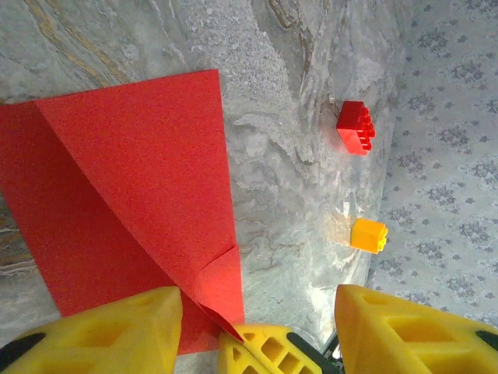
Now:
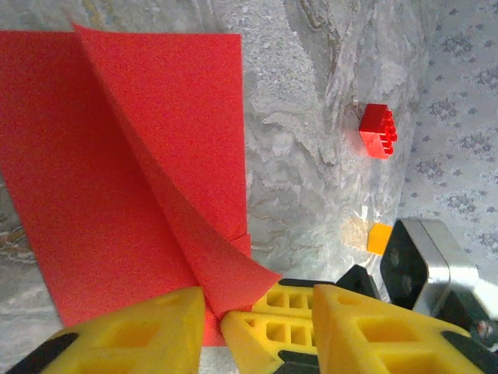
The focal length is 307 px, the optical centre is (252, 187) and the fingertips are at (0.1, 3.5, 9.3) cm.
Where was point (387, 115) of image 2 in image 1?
[363, 112]
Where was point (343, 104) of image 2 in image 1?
[319, 103]
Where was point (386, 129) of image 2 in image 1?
[363, 126]
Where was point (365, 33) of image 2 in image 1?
[338, 31]
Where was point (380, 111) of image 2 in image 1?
[356, 108]
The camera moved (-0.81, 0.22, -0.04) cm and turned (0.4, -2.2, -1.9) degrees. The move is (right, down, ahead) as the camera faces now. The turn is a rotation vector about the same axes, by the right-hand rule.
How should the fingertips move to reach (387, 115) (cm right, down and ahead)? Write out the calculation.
Match in image 1: (363, 112)
Lens distortion: small
Corrected for the turn = (363, 112) rotated by (-0.4, 2.2, 1.9) degrees = (379, 117)
Parallax in x = 379 − 387 = -8 px, too small to triangulate
Depth ≈ 29.6 cm
Right of the camera = (x − centre x) × depth ÷ focal length = (387 − 252) × 29.6 ÷ 307 = 13.0 cm
Down from the camera = (y − centre y) × depth ÷ focal length = (115 − 187) × 29.6 ÷ 307 = -6.9 cm
From the fingertips = (right, down, depth) − fingertips = (13.0, -6.9, 29.6) − (0.1, 3.5, 9.3) = (12.9, -10.4, 20.3) cm
Between the fingers? no
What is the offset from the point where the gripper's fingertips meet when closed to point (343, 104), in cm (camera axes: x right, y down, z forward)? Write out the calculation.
Match in image 1: (319, 103)
Lens distortion: small
Corrected for the turn = (319, 103) rotated by (-0.4, 2.2, 1.9) degrees = (334, 107)
Parallax in x = 334 − 343 = -9 px, too small to triangulate
Depth ≈ 25.8 cm
Right of the camera = (x − centre x) × depth ÷ focal length = (343 − 252) × 25.8 ÷ 307 = 7.6 cm
Down from the camera = (y − centre y) × depth ÷ focal length = (104 − 187) × 25.8 ÷ 307 = -7.0 cm
From the fingertips = (right, down, depth) − fingertips = (7.6, -7.0, 25.8) − (0.1, 3.5, 9.3) = (7.5, -10.5, 16.5) cm
Between the fingers? no
